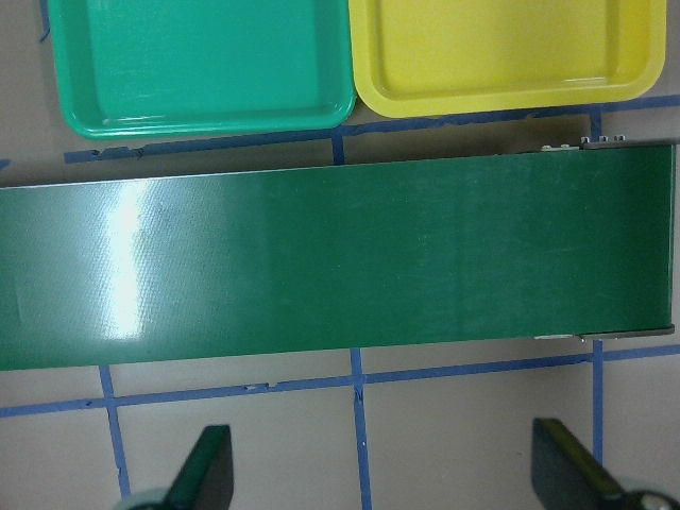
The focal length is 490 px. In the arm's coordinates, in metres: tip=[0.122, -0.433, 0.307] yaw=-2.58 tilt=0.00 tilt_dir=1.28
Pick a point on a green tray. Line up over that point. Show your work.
Green tray: at (147, 68)
Going straight down, the gripper lands at: (358, 299)
Offset right in the picture ~ -0.184 m
Offset up in the picture ~ 0.199 m
Picture right, in the arm's axes = (cos(yaw), sin(yaw)) = (cos(-2.58), sin(-2.58)) = (-0.846, -0.533)
Picture up, in the arm's axes = (-sin(yaw), cos(yaw)) = (0.533, -0.846)
Move = offset right * picture right + offset up * picture up = -0.184 * (-0.846, -0.533) + 0.199 * (0.533, -0.846) = (0.262, -0.070) m
Target = tip + move = (0.122, -0.433) + (0.262, -0.070) = (0.384, -0.503) m
Distance to move = sqrt(0.262**2 + (-0.070)**2) = 0.271 m
Lined up to begin with (within 0.02 m)? 0.271 >= 0.02, so no
